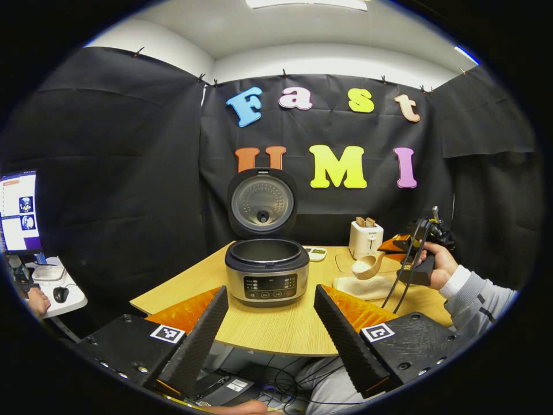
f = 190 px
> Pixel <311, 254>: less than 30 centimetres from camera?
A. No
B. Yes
A. No
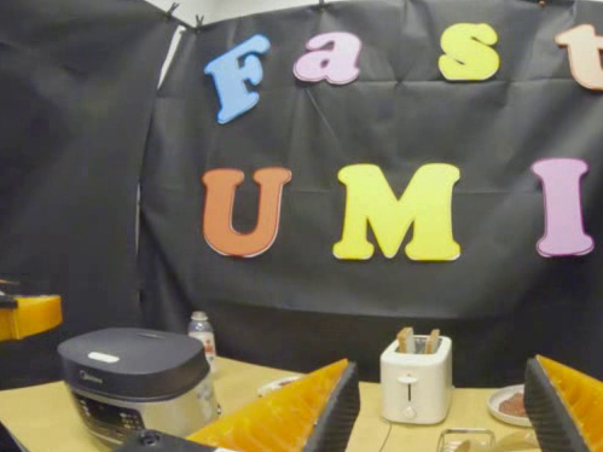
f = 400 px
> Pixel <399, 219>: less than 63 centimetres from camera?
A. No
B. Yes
A. No
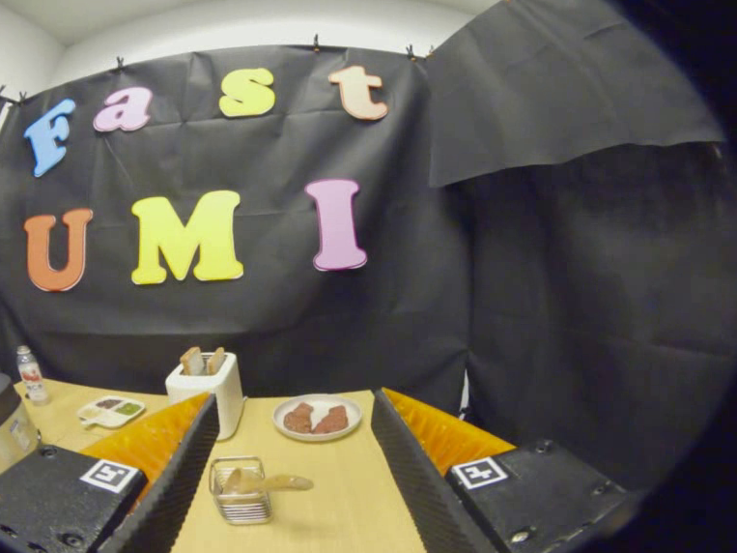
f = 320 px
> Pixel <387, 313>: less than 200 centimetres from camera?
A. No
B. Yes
B. Yes
